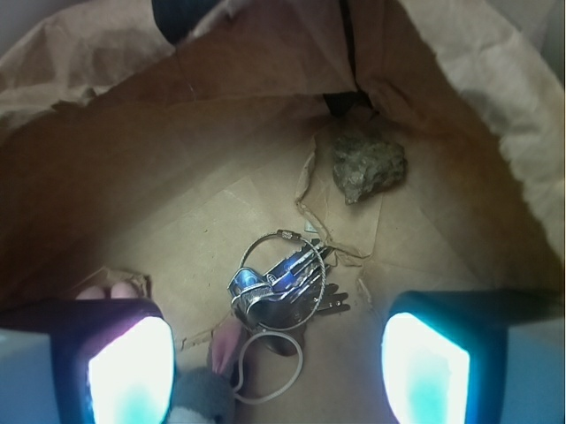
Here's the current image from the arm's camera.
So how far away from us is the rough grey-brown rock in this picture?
0.130 meters
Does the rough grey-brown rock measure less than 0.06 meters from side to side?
yes
